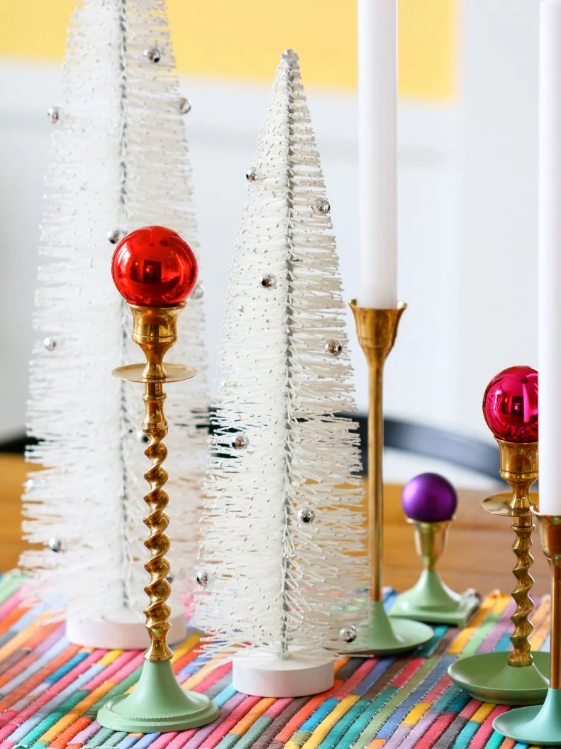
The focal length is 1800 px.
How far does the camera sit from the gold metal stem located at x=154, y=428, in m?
0.980 m
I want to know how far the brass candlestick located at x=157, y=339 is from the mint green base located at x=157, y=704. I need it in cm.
20.2 cm
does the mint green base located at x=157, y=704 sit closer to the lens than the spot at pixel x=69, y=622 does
yes
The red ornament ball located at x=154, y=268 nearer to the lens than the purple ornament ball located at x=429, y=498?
yes
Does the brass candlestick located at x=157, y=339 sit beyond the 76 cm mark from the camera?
yes
